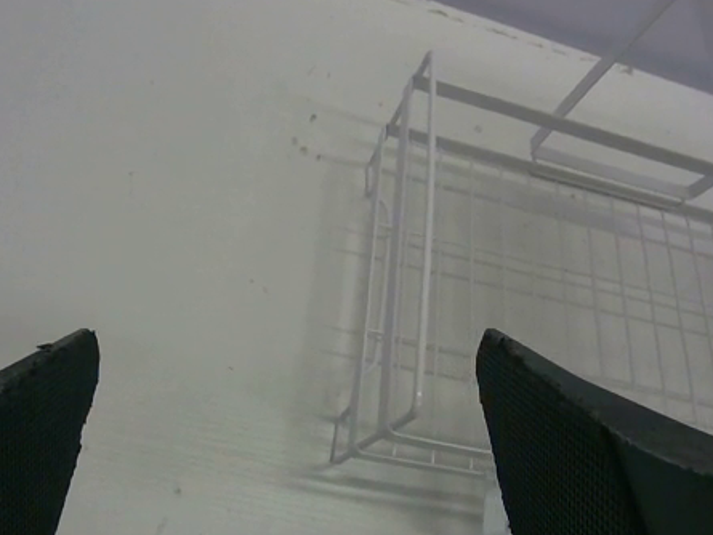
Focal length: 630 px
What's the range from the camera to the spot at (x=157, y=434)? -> 0.389 m
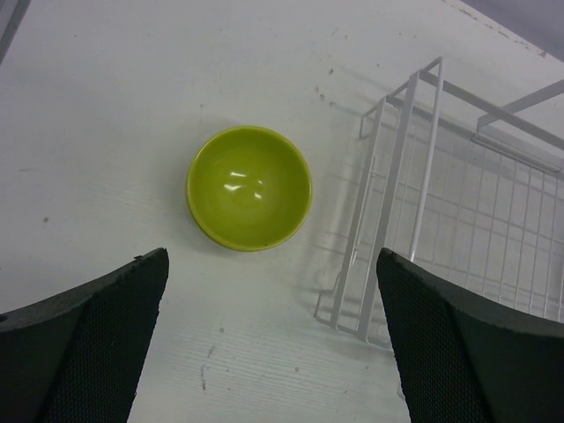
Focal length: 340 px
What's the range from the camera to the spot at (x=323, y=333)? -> 0.380 m
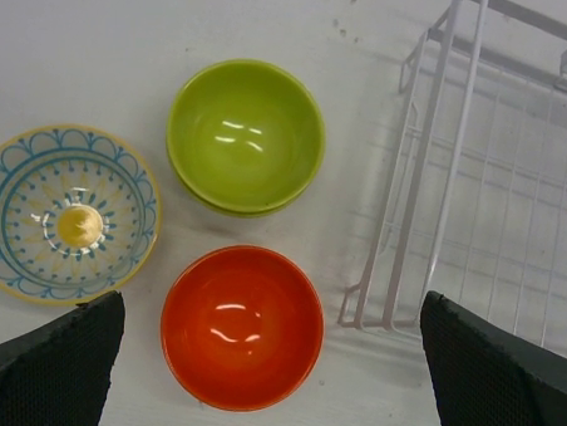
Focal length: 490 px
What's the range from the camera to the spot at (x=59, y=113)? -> 0.391 m
